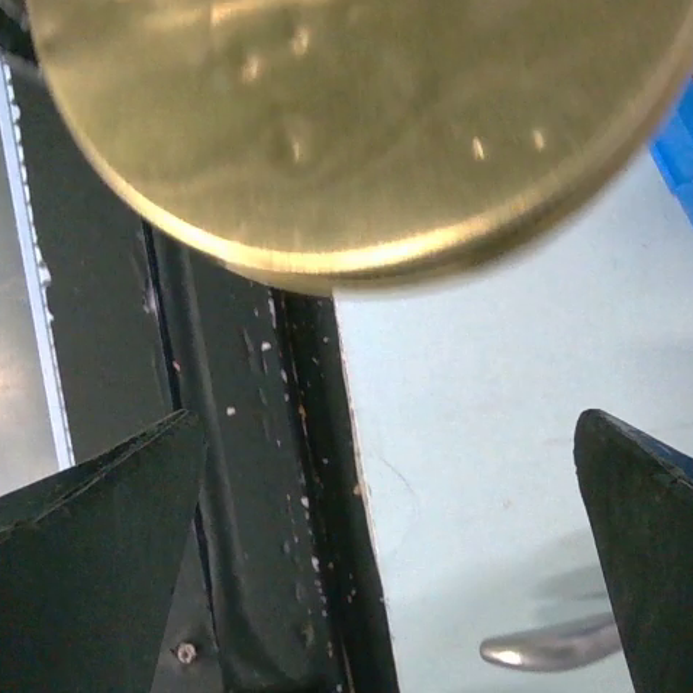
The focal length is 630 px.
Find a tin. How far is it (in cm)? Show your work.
Pixel: (350, 115)
Opposite edges: (80, 145), (641, 145)
Span in pixels = 641 - 80 = 561 px
Actual span ≈ 6.4 cm
Distance = focal length × actual span / span in pixels = 630 × 6.4 / 561 = 7.2 cm
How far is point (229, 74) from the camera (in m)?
0.070
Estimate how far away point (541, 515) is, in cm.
32.4
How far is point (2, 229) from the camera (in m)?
0.329
